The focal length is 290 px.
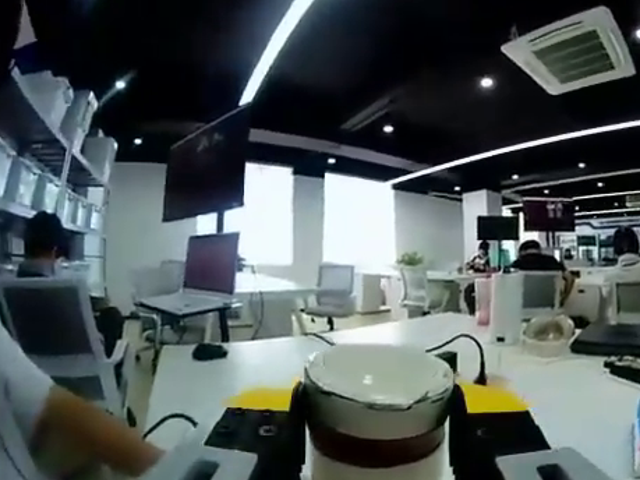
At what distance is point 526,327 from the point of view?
66.3 centimetres

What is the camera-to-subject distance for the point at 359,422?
82mm

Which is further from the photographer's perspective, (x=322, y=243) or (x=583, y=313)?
(x=322, y=243)

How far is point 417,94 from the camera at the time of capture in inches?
121.90

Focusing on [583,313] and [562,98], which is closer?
[583,313]

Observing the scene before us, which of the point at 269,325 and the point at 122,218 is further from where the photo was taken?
the point at 122,218

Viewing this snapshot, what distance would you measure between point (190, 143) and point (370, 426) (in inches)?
50.62

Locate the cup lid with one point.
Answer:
(377, 403)

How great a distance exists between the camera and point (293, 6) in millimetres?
1522

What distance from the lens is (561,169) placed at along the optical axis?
404.2 cm

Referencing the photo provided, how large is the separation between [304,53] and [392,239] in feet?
13.47

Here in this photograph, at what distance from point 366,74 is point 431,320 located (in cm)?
276.5

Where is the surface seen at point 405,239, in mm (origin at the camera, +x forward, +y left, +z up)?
(5681, -1685, 21)

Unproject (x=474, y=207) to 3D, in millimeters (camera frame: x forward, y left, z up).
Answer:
(5593, -3242, 733)

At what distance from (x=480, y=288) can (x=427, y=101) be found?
9.968ft

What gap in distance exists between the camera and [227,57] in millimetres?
2473

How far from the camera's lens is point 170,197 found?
1192 millimetres

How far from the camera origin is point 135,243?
384.4 centimetres
